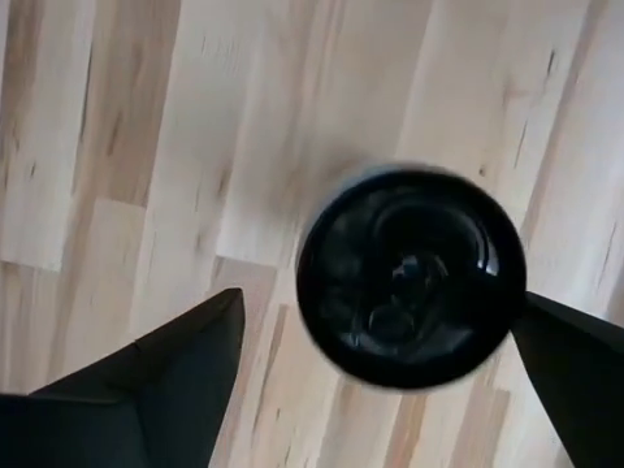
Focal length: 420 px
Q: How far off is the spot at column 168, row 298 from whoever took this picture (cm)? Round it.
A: ~26cm
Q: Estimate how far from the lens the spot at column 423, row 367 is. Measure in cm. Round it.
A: ~10cm
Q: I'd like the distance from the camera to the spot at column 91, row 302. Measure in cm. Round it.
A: ~27cm
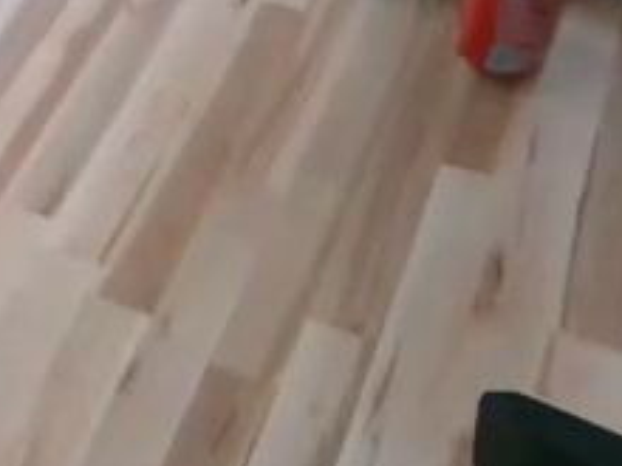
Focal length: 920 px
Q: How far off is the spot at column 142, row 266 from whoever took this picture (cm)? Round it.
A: ~57cm
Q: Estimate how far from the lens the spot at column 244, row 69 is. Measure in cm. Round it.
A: ~68cm
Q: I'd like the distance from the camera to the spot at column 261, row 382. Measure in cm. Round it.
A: ~53cm
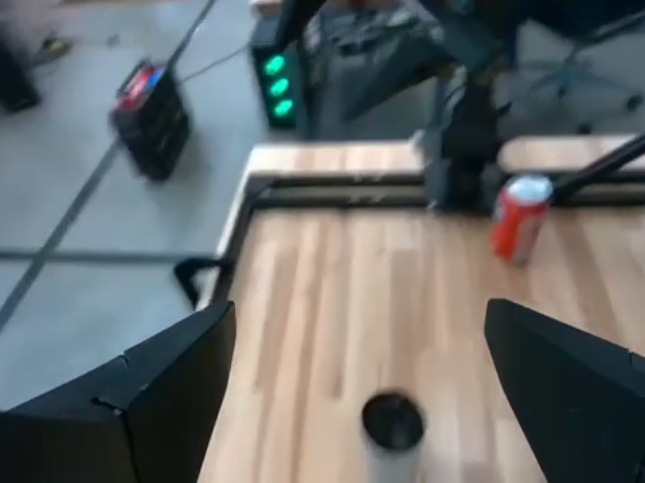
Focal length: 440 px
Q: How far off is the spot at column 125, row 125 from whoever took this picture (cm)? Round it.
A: ~203cm
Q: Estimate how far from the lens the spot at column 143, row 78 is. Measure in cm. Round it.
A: ~220cm
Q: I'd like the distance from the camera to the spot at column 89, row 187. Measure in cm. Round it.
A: ~233cm
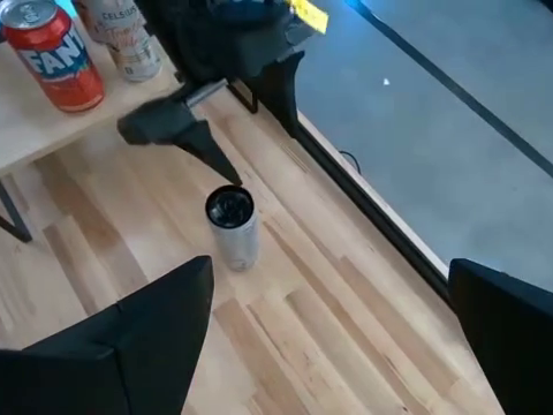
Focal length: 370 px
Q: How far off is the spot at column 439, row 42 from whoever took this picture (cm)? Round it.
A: ~204cm
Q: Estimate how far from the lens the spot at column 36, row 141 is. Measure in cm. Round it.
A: ~46cm
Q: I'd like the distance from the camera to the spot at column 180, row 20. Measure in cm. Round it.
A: ~26cm
